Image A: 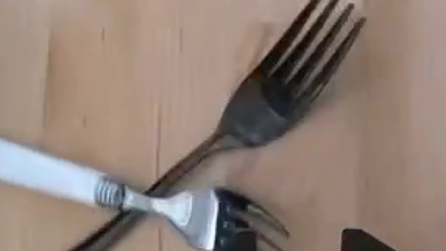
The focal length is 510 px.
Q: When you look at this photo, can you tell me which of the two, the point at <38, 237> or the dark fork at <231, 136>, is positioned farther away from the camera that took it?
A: the point at <38, 237>
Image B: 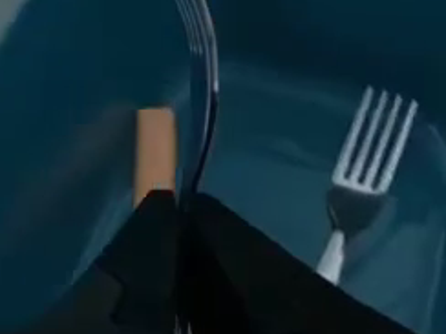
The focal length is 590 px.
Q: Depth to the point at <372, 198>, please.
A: 0.278 m
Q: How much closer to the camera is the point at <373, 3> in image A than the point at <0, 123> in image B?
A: 0.045 m
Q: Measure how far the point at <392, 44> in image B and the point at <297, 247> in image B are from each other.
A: 0.099 m
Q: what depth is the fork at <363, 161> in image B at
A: 0.284 m
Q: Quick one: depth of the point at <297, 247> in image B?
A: 0.274 m
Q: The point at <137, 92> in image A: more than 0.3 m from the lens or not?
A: no
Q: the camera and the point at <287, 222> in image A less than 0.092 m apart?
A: no
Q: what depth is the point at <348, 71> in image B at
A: 0.294 m
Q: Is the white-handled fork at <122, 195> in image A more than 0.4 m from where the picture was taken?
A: no
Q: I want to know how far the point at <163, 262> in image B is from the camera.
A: 0.076 m
